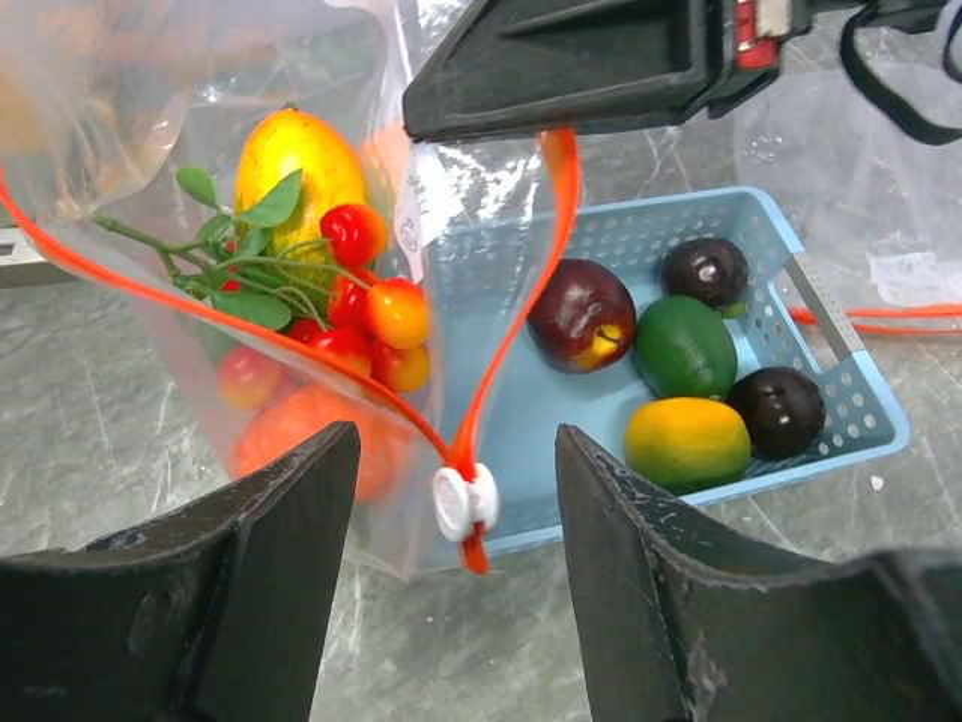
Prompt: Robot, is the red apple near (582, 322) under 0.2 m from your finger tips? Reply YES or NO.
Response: NO

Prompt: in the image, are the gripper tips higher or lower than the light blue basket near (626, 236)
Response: Lower.

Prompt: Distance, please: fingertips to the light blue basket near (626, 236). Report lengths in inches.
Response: Approximately 12.9 in.

